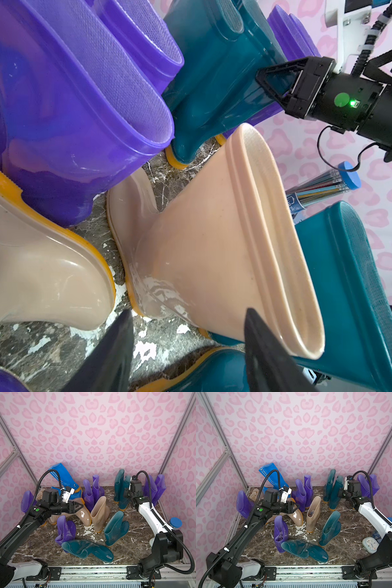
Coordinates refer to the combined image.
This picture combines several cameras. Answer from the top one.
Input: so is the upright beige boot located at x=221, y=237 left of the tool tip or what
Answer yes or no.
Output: no
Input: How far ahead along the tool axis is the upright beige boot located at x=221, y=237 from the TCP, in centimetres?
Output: 8.4 centimetres
